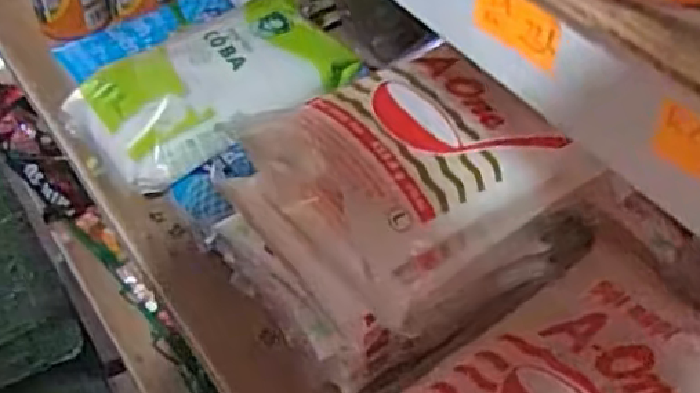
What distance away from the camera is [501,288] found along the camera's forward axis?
0.586 meters

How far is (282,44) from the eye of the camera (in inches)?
26.90

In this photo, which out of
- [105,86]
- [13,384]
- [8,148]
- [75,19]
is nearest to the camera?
[105,86]

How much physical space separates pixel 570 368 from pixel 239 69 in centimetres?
33.1

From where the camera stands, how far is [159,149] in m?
0.622

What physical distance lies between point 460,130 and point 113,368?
3.875 feet

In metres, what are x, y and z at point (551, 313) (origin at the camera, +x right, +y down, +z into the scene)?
(0.119, 0.070, 0.529)

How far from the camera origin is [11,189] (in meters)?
1.850

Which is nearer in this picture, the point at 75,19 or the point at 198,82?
the point at 198,82

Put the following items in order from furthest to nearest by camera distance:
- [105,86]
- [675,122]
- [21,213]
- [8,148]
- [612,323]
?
[21,213]
[8,148]
[105,86]
[612,323]
[675,122]

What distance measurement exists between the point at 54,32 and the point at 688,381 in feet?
2.048

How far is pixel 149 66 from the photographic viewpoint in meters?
0.675

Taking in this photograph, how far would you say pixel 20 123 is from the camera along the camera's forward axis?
1.177 m

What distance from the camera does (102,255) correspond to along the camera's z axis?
3.807 feet

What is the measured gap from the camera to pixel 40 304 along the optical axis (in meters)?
1.615

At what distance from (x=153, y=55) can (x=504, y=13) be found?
0.549 metres

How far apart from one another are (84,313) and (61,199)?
18.32 inches

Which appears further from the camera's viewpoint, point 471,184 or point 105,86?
point 105,86

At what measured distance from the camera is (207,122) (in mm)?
627

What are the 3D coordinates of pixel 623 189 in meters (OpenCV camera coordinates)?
(0.160, -0.004, 0.526)

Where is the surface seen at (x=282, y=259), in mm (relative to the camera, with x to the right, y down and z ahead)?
(-40, 37, 503)

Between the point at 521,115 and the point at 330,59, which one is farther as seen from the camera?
the point at 330,59

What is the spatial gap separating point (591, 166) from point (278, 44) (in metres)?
0.286
